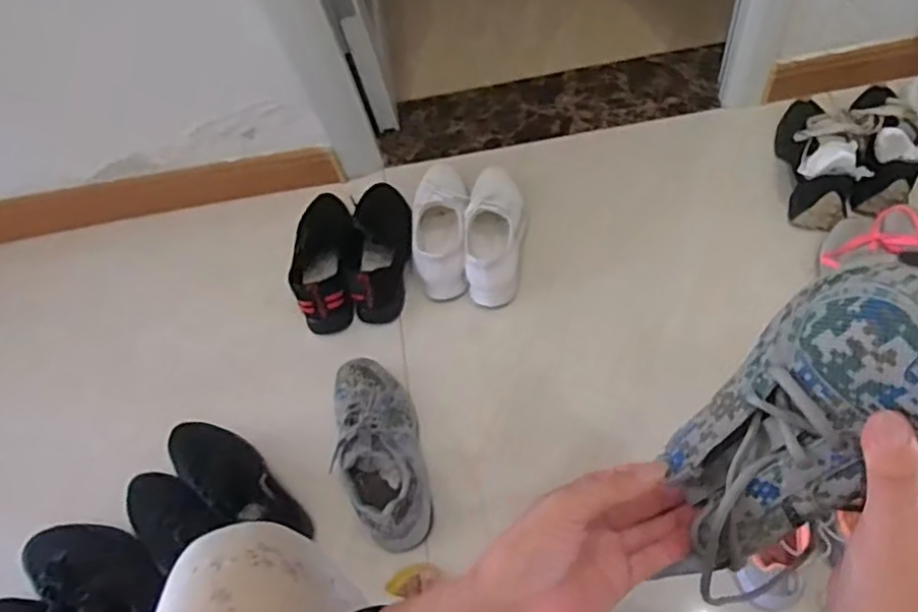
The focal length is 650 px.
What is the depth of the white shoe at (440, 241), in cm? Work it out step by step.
Edges: (441, 164), (438, 301)
Real size across the line of sight ~ 22.5 cm
Size in pixels = sqrt((441 - 438)**2 + (301 - 164)**2) = 137 px
Depth = focal length * real size / size in pixels = 650 * 22.5 / 137 = 106.8 cm
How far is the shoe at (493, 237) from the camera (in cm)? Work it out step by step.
Edges: (493, 166), (493, 309)
Real size across the line of sight ~ 23.0 cm
Size in pixels = 309 - 166 = 143 px
Depth = focal length * real size / size in pixels = 650 * 23.0 / 143 = 104.5 cm
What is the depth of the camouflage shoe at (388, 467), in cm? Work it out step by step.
Edges: (359, 357), (396, 553)
Real size across the line of sight ~ 27.7 cm
Size in pixels = sqrt((396 - 359)**2 + (553 - 357)**2) = 199 px
Depth = focal length * real size / size in pixels = 650 * 27.7 / 199 = 90.5 cm
